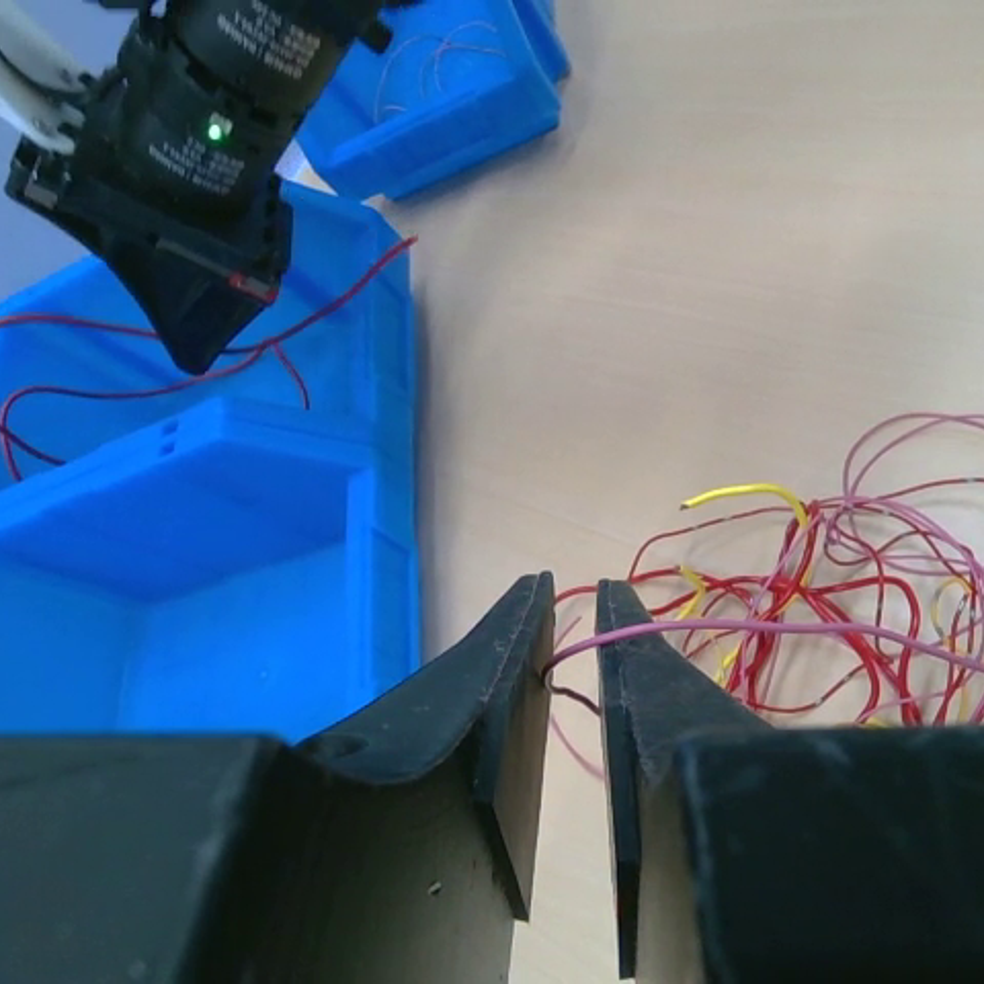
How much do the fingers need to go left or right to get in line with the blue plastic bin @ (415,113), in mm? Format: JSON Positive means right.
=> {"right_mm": -100}
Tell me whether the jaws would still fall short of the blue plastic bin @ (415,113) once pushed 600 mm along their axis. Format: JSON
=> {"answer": false}
